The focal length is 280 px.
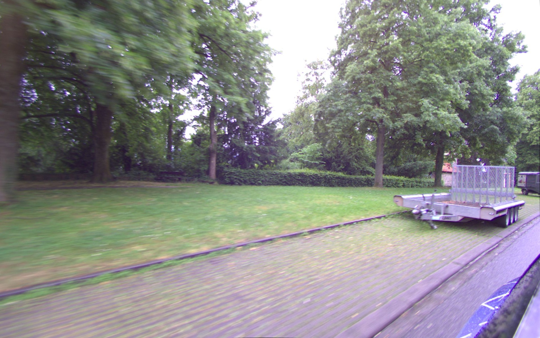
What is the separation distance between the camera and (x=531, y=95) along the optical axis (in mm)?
36822

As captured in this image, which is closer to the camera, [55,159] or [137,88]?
[137,88]

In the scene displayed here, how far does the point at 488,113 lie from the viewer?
1806cm

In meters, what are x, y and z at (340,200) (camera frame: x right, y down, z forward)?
(2.56, 1.15, 9.62)

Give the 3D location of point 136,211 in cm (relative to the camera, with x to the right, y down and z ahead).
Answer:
(-281, 96, 606)

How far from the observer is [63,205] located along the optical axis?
5.97 m

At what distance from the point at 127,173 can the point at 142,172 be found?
90 cm

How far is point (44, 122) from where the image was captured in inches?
624

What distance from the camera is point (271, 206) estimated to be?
771 centimetres

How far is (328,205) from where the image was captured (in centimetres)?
850

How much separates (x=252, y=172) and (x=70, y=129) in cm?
1149

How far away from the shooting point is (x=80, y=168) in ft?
61.2

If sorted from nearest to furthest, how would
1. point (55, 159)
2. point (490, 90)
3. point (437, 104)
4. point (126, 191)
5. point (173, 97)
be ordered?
point (173, 97), point (126, 191), point (437, 104), point (490, 90), point (55, 159)

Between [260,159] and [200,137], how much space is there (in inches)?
302

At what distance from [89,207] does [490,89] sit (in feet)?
68.5

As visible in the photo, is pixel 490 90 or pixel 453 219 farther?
pixel 490 90

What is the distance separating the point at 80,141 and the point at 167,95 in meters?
14.8

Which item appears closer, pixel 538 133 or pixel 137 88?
pixel 137 88

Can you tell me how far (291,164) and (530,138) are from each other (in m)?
34.6

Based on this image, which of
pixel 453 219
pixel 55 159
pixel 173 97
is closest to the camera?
pixel 173 97

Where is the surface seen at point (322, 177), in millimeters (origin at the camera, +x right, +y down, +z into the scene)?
(4839, 964, 24090)

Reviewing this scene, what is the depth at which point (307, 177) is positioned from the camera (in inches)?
899

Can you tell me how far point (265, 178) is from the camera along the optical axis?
20.0 metres
